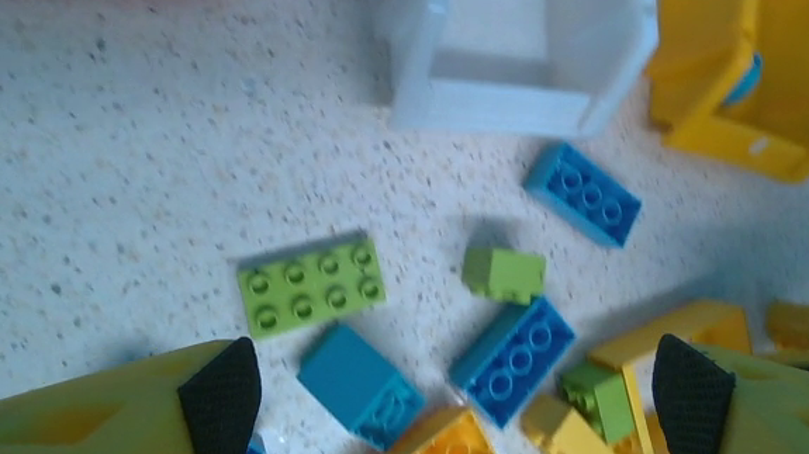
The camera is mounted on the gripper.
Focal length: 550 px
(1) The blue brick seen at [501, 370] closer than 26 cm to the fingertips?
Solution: Yep
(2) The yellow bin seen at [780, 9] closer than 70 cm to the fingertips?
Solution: Yep
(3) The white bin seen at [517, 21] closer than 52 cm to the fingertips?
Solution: Yep
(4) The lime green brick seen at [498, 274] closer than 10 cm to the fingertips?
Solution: Nope
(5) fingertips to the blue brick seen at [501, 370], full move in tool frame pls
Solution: 2.2 cm right / 14.2 cm down / 13.2 cm forward
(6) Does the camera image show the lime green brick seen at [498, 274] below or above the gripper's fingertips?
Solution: Above
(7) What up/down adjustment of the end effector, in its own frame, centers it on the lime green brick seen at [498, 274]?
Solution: 9.5 cm down
